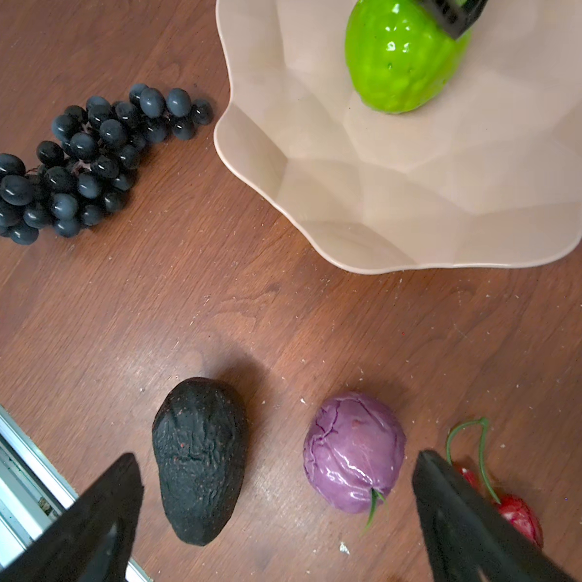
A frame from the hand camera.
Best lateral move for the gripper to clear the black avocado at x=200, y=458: right.
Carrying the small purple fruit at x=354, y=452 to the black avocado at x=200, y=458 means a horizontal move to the left in the frame.
